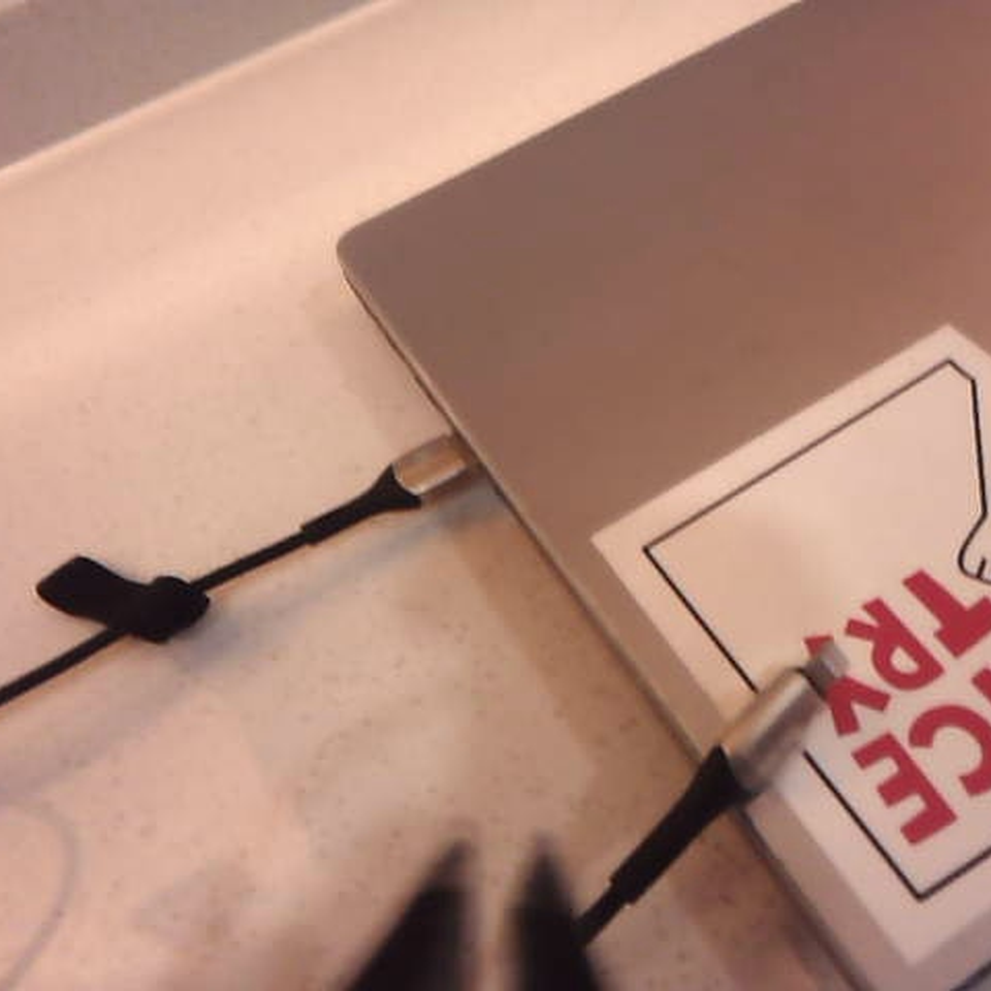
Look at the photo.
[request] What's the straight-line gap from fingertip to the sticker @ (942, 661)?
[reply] 9.3 cm
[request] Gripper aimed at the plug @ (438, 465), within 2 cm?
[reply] No
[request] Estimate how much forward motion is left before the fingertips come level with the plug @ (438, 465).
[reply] 12.6 cm
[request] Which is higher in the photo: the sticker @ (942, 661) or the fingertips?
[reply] The sticker @ (942, 661)
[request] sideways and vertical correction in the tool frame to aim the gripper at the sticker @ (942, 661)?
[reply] 6.8 cm to the right; 2.1 cm down
